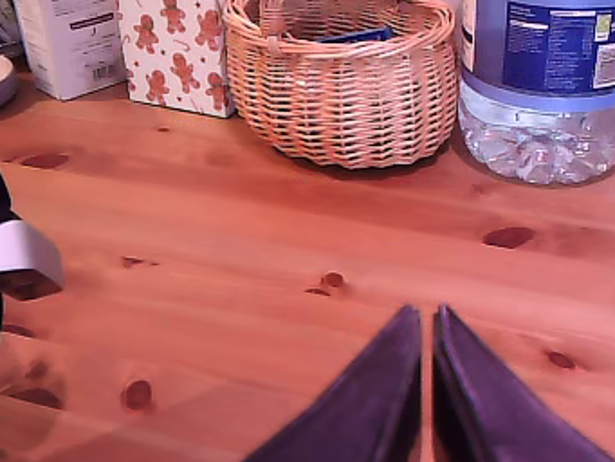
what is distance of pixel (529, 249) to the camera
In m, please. Close to 0.596m.
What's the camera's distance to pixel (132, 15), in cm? Approximately 78.9cm.
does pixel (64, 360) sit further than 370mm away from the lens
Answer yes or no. Yes.
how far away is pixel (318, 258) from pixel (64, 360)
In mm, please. Close to 179mm.
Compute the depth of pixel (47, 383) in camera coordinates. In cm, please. I'd say 51.3cm.
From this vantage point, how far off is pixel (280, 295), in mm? It's about 569mm away.
